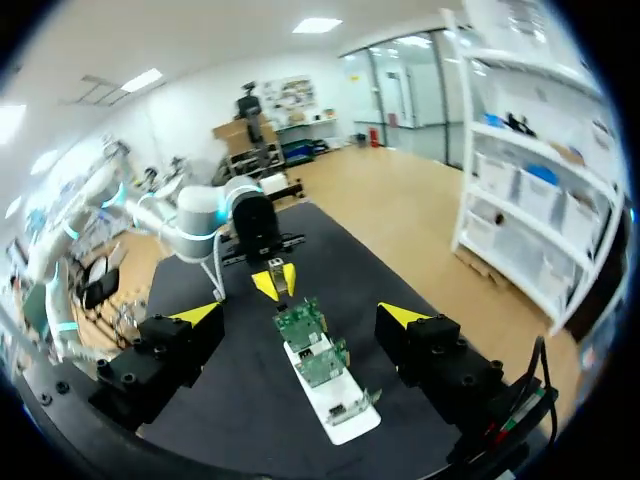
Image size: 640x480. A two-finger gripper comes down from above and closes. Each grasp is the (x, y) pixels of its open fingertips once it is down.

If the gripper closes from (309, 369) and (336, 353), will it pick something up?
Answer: No

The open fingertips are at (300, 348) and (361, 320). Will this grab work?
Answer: No

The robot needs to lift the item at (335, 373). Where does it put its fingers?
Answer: [[292, 370], [353, 351]]

